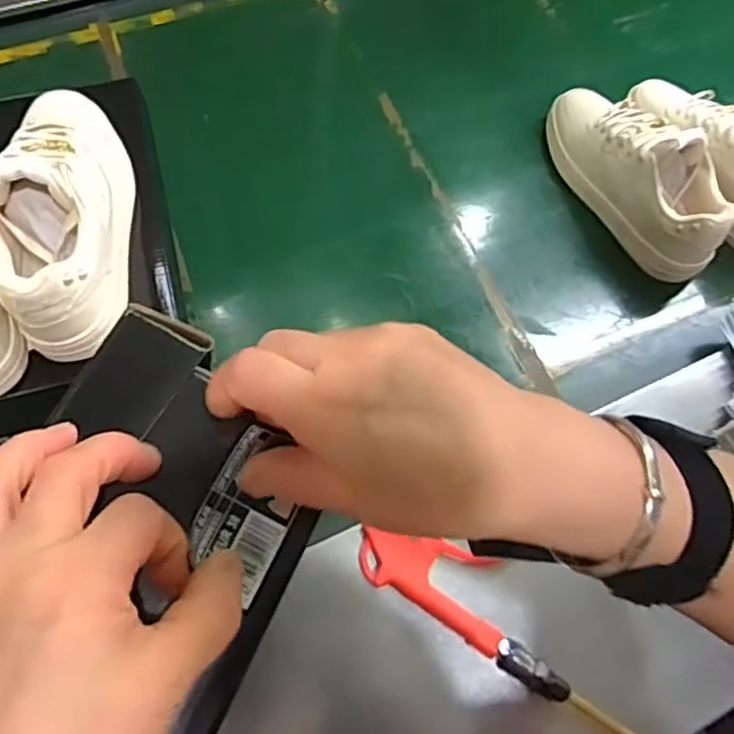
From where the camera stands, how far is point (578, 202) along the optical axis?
2.536 feet

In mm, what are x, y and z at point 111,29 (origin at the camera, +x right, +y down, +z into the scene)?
(-330, -435, 825)

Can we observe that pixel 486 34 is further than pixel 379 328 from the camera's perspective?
Yes

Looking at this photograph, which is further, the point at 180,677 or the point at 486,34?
the point at 486,34

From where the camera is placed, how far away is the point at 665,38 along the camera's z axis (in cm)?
92.4

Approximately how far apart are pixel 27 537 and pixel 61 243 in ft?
1.122

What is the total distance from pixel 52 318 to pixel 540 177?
0.559m

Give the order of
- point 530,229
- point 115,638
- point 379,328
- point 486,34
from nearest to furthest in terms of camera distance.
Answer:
1. point 115,638
2. point 379,328
3. point 530,229
4. point 486,34

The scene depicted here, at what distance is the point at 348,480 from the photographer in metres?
0.242

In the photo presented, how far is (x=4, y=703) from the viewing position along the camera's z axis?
206 millimetres

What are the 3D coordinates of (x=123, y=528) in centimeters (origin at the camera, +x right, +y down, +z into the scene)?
(-8.3, 5.3, 24.1)

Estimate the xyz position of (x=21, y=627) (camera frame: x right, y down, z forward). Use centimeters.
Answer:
(-10.2, 7.6, 21.4)

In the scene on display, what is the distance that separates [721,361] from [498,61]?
455 millimetres

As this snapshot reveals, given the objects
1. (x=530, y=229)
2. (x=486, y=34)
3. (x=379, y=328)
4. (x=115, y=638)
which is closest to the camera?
(x=115, y=638)

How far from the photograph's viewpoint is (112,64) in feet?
2.641

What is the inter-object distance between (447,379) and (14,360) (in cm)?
40.6

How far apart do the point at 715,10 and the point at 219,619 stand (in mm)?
1030

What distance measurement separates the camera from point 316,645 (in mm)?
1030

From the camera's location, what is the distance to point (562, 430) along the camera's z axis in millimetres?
253

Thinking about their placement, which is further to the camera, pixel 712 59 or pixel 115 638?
pixel 712 59

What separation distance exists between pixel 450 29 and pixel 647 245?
0.399 meters

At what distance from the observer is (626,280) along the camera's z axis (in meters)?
0.780

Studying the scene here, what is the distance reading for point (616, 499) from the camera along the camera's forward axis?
248 mm
